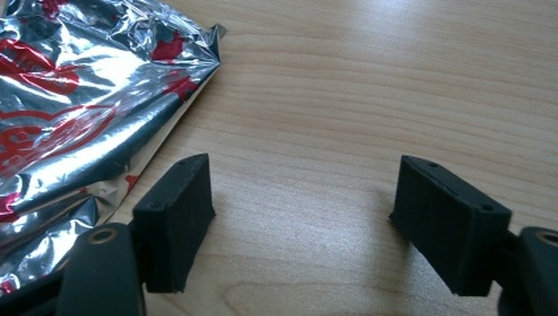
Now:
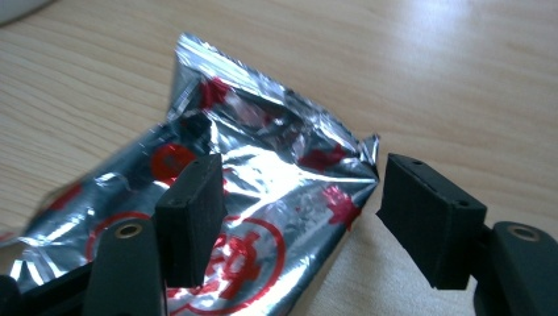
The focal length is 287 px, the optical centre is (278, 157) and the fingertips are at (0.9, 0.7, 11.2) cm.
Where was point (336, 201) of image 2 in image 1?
[176, 80]
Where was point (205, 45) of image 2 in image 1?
out of view
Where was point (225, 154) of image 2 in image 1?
[79, 55]
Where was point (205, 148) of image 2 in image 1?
[55, 47]
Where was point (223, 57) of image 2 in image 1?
out of view
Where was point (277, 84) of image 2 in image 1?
out of view
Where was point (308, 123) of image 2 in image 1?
[154, 17]
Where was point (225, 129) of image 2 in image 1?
[77, 32]
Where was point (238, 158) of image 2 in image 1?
[92, 57]
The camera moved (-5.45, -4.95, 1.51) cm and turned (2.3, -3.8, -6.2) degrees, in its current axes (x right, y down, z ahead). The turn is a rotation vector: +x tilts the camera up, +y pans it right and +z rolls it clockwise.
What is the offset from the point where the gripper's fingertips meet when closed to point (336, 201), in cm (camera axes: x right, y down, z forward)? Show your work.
Same point in image 1: (176, 80)
Lens distortion: small
Corrected for the turn = (176, 80) rotated by (-2.3, 3.8, 6.2) degrees = (206, 84)
Parallax in x = 206 - 336 = -130 px
Pixels from centre = 206 - 278 = -72 px
Depth = (focal length * move right - pixels from centre * move ahead) / parallax = (287 * (-5.45) - (-72) * 1.51) / (-130) = (-1564.15 - (-108.72)) / (-130) = -1455.43 / (-130) = 11.2 cm
Right of the camera = (x - centre x) * depth / focal length = (336 - 278) * 11.2 / 287 = 2.3 cm
Down from the camera = (y - centre y) * depth / focal length = (201 - 157) * 11.2 / 287 = 1.7 cm
From the fingertips = (right, down, depth) - fingertips = (2.3, 1.7, 11.2) - (0.9, 0.7, 11.2) = (1.4, 1.0, 0.0) cm
Between the fingers? maybe
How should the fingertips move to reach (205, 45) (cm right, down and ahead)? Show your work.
Same point in image 1: out of view, so can't triangulate
Depth by eye ≈ 12.6 cm
Right of the camera = (x - centre x) * depth / focal length = (205 - 278) * 12.6 / 287 = -3.2 cm
Down from the camera = (y - centre y) * depth / focal length = (45 - 157) * 12.6 / 287 = -4.9 cm
From the fingertips = (right, down, depth) - fingertips = (-3.2, -4.9, 12.6) - (0.9, 0.7, 11.2) = (-4.1, -5.6, 1.4) cm
Between the fingers? no
